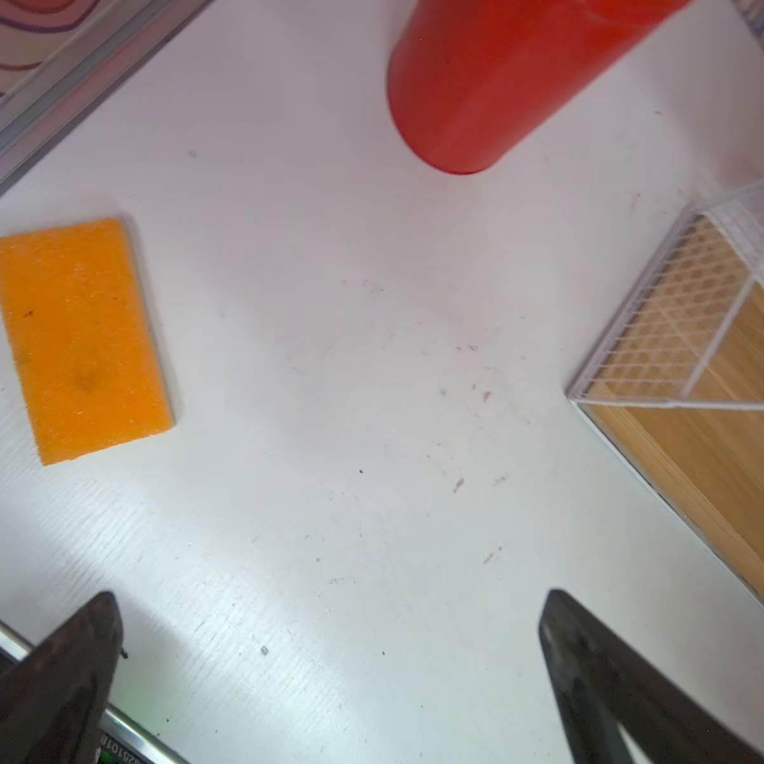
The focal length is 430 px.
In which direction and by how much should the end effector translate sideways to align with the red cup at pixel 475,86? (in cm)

Right: 8.3 cm

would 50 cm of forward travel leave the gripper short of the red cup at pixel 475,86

No

